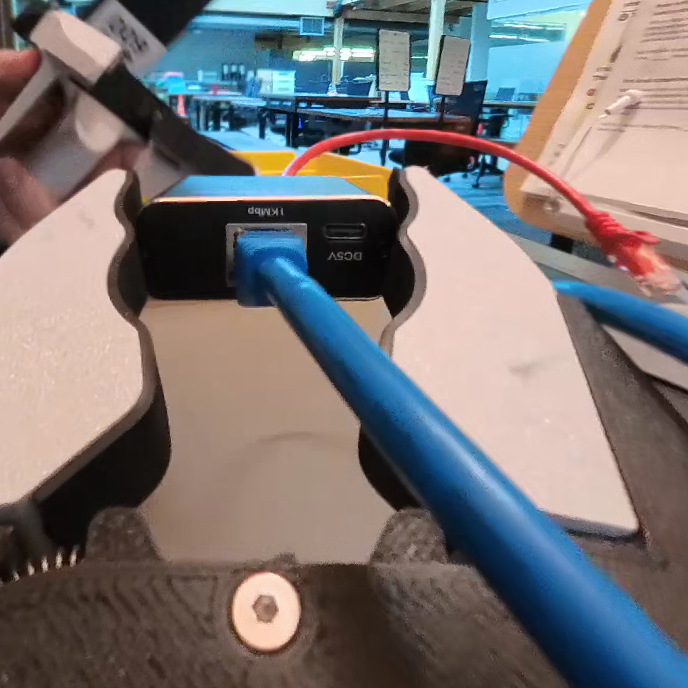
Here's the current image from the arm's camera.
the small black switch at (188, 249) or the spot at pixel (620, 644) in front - the spot at pixel (620, 644)
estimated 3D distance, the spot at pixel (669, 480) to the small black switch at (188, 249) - 83 millimeters
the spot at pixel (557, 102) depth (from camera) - 438 millimeters
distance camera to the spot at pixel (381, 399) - 68 millimeters
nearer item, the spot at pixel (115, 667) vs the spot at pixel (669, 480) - the spot at pixel (115, 667)
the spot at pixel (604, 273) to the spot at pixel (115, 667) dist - 651 millimeters
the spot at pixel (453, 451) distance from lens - 62 millimeters
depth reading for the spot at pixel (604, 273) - 629 millimeters
